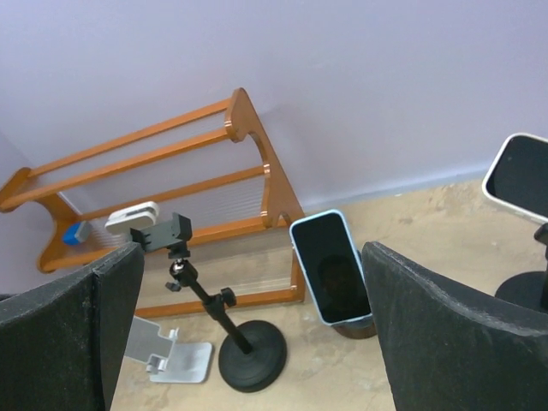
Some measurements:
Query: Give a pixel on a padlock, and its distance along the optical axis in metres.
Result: I'd need a view that shows the padlock, and this one doesn't.
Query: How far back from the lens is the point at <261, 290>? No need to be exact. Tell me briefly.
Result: Approximately 0.66 m.
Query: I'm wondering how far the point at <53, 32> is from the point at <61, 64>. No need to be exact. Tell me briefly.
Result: Estimated: 0.05 m.
